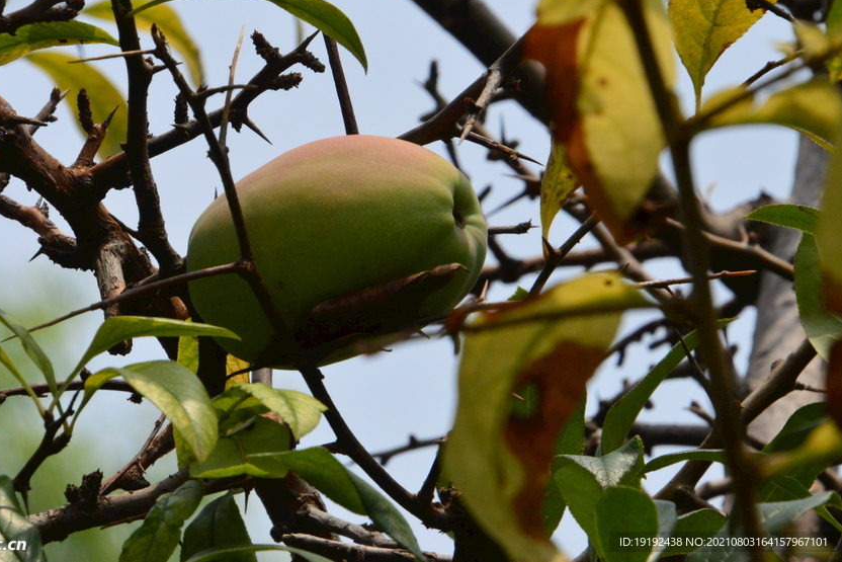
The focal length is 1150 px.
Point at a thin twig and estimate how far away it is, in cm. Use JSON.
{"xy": [145, 290], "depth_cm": 37.5}
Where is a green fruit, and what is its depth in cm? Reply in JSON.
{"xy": [336, 235], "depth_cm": 40.3}
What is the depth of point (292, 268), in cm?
40.5
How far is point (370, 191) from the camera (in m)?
0.41
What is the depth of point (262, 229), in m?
0.41
